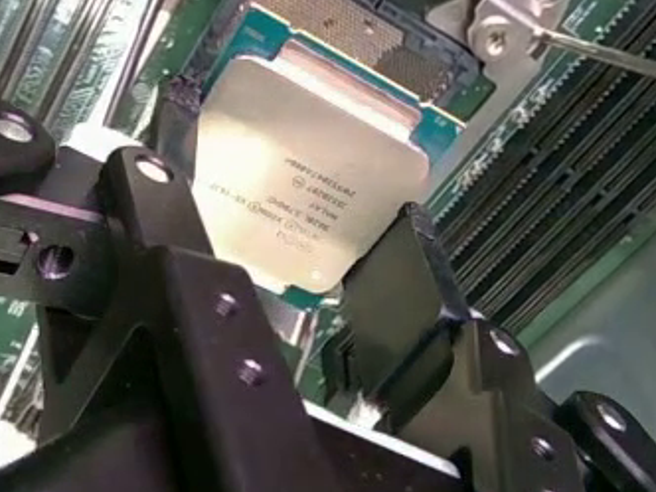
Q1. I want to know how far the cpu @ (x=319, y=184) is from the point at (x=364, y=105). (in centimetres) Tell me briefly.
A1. The Euclidean distance from the cpu @ (x=319, y=184) to the point at (x=364, y=105) measures 1.7 centimetres.

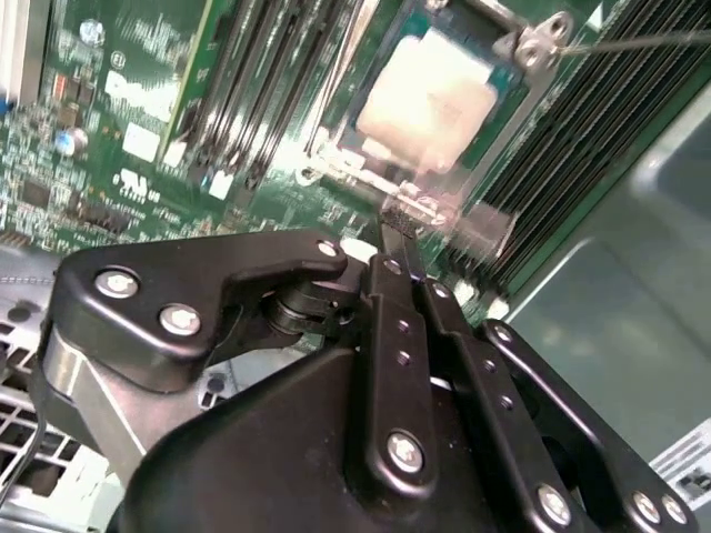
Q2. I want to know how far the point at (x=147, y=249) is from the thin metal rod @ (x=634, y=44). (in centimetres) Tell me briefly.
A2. The Euclidean distance from the point at (x=147, y=249) to the thin metal rod @ (x=634, y=44) measures 17.8 centimetres.

